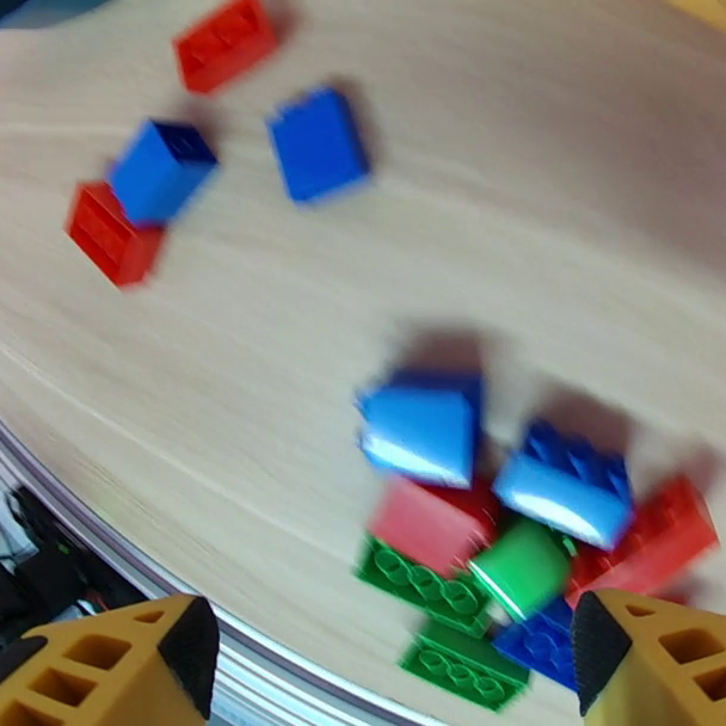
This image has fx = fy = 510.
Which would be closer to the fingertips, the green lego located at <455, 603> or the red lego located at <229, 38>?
For the green lego located at <455, 603> versus the red lego located at <229, 38>, the item nearer the tool tip is the green lego.
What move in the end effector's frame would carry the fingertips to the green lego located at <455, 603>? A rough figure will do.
In the end effector's own frame, reaching the green lego located at <455, 603> takes a move of 3 cm right, 10 cm down and 8 cm forward.
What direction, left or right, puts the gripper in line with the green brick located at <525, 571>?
Relative to my fingers, the green brick located at <525, 571> is on my right.
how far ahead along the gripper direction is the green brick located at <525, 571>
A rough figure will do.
Looking down the gripper's axis, the fingertips are behind the green brick located at <525, 571> by 7 cm.
